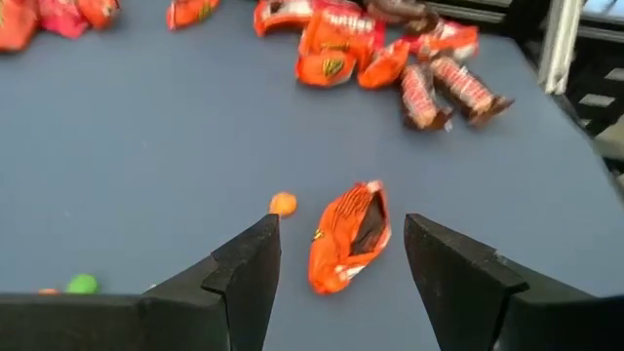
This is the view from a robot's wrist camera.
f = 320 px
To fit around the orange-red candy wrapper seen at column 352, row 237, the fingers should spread 39 mm.
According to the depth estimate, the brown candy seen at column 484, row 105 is 276 mm from the camera.
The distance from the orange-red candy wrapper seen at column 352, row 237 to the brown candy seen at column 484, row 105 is 186 mm.
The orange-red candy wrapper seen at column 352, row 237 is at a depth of 182 mm.
